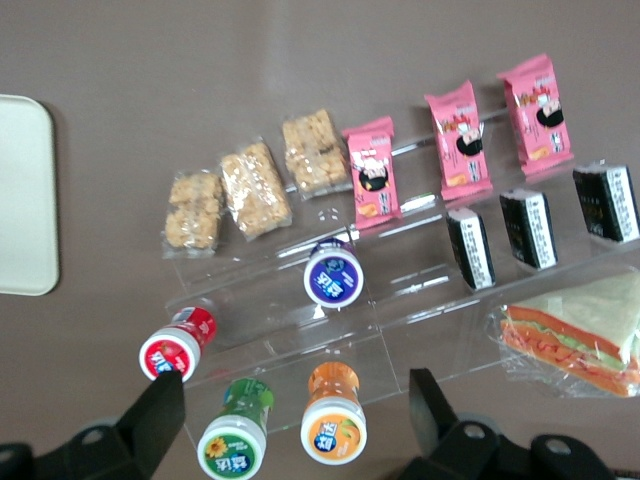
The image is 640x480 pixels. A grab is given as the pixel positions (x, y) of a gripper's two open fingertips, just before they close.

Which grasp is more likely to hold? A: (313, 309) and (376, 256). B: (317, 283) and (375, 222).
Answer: A

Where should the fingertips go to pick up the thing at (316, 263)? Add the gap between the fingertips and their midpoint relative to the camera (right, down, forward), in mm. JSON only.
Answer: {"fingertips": [[296, 271], [370, 270]], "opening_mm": 74, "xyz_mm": [9, 30, 386]}

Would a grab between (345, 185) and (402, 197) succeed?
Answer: Yes

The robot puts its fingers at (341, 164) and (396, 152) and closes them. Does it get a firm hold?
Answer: Yes

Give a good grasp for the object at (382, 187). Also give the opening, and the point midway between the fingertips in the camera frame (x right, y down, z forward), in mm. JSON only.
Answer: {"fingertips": [[342, 182], [399, 173]], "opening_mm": 69, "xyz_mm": [57, -77, 472]}

